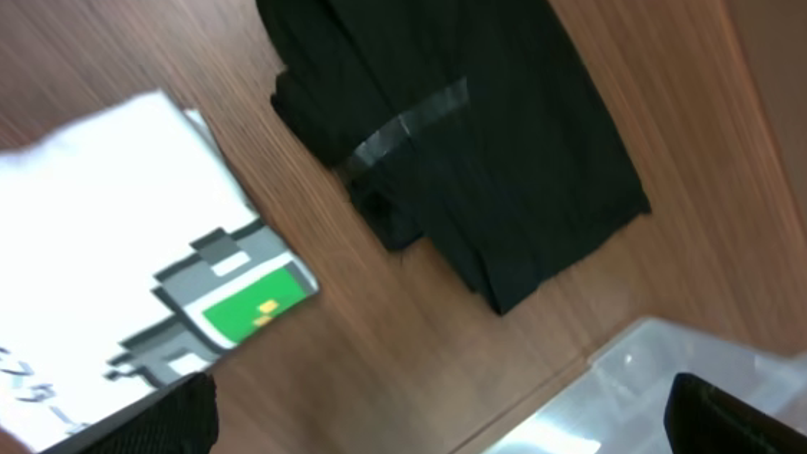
Depth reading at the black garment at <506, 181>, in m? Number only. Answer: 0.286
Operator check: the black garment at <506, 181> left or right of TCP? Answer: right
